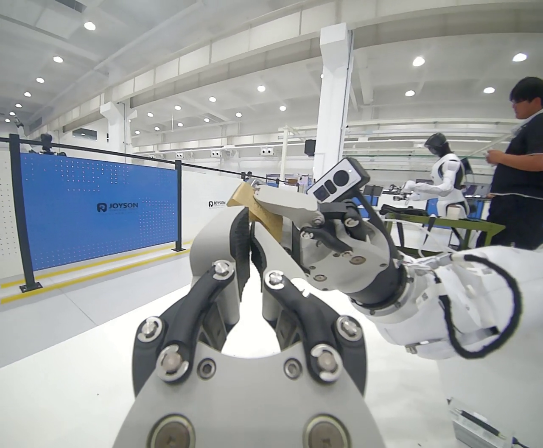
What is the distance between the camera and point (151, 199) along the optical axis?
2.239 metres

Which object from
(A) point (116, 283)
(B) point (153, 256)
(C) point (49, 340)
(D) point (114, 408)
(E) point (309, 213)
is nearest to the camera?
(E) point (309, 213)

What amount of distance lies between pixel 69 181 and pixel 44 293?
893 mm

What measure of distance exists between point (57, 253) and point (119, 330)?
6.031 feet

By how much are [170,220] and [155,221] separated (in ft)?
0.657

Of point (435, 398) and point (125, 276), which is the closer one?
point (435, 398)

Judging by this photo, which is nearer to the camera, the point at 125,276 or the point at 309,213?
the point at 309,213

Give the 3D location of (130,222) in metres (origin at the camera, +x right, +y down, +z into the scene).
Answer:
(-1.320, -0.044, 2.083)

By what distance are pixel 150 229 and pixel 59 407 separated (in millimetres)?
2278

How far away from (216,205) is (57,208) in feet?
6.249

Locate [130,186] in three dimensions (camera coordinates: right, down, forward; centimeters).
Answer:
(-128.5, -40.6, 203.1)

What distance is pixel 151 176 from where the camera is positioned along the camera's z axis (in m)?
2.199

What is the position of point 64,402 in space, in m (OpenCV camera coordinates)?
(-0.259, 0.237, 0.239)

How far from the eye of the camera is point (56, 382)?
263mm

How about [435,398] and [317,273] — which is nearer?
[317,273]

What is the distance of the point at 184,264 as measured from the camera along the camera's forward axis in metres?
2.221

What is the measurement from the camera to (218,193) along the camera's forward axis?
3.143 metres

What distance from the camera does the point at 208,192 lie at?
2974mm

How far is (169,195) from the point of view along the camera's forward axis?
2.419 meters

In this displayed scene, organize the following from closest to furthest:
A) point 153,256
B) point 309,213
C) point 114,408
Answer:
1. point 309,213
2. point 114,408
3. point 153,256

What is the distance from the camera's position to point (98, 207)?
1.813 meters

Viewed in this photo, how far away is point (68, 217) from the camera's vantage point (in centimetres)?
162.7

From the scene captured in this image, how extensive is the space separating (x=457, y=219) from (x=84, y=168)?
2.907 metres
